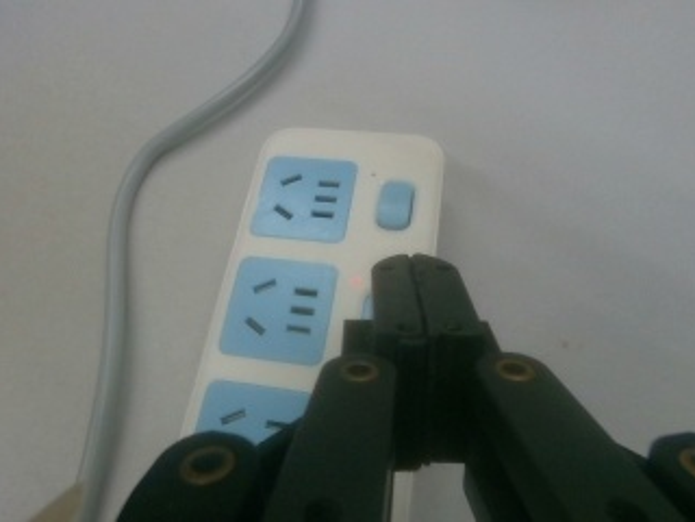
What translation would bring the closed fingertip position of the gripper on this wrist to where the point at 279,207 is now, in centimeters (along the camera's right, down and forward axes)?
(-3.8, -2.5, 5.8)

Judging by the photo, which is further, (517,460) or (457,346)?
(457,346)

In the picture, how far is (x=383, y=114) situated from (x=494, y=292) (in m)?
0.098

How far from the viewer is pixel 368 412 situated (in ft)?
0.203

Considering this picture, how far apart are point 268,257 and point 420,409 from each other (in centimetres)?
9.6

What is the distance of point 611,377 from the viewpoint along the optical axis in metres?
0.161

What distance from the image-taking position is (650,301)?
0.556ft

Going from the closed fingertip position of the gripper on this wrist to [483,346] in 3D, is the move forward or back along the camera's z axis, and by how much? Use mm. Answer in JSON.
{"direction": "back", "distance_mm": 35}

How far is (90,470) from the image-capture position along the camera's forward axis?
165mm

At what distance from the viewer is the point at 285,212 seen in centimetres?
16.9

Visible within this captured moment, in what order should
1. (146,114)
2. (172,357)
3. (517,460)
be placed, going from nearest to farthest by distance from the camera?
(517,460)
(172,357)
(146,114)

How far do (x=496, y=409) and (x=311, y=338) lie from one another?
9.1 centimetres

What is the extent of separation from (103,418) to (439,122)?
0.180 metres

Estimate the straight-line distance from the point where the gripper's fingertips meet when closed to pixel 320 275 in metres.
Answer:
0.050

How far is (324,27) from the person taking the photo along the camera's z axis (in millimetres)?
244

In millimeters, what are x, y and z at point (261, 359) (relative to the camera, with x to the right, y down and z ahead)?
(-26, 31, 147)

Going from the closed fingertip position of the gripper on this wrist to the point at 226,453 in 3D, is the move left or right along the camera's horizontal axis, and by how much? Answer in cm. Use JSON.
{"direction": "left", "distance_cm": 2.9}

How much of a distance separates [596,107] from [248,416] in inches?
7.61

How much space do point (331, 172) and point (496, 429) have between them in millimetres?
126

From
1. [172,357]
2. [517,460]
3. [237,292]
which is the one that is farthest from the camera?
[172,357]

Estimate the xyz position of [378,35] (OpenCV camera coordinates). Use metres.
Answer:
(0.016, -0.114, 0.238)

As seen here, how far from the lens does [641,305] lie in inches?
6.66

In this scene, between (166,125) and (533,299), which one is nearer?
(533,299)

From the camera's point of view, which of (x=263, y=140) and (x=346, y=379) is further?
(x=263, y=140)

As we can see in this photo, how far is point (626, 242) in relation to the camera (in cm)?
18.0

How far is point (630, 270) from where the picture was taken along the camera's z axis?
0.574 ft

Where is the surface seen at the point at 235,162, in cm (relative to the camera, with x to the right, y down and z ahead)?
(-5.0, -4.5, 21.6)
